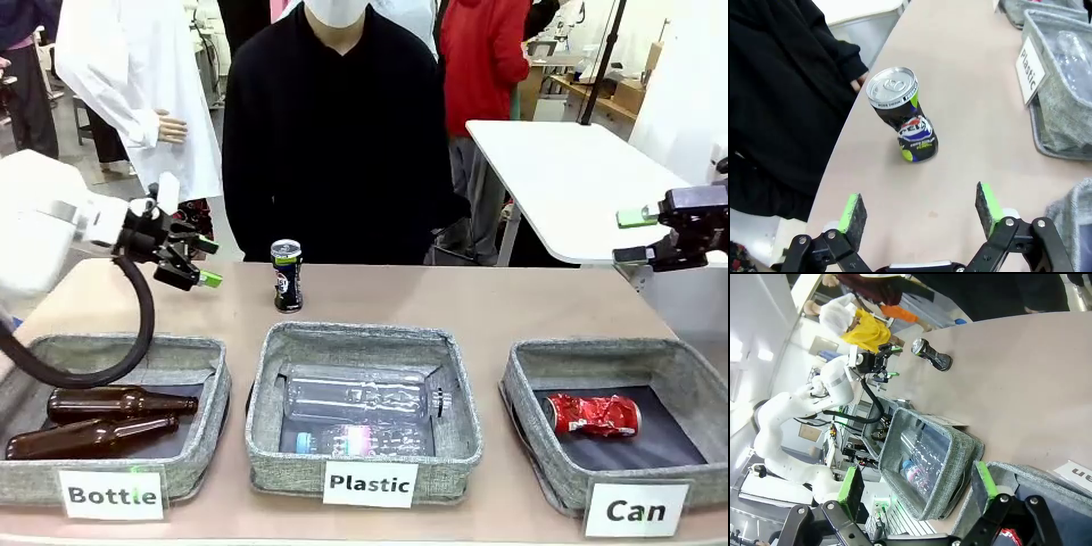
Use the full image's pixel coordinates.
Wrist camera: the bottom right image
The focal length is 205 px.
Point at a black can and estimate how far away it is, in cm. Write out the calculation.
Pixel: (930, 355)
Edges: (913, 342), (950, 366)
Size in pixels = sqrt((950 - 913)^2 + (366 - 342)^2) = 44 px
Real size: about 13.9 cm
Distance = focal length * real size / size in pixels = 205 * 13.9 / 44 = 64.8 cm
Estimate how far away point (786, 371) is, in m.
4.415
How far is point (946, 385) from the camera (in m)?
0.634
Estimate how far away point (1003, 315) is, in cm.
54.3
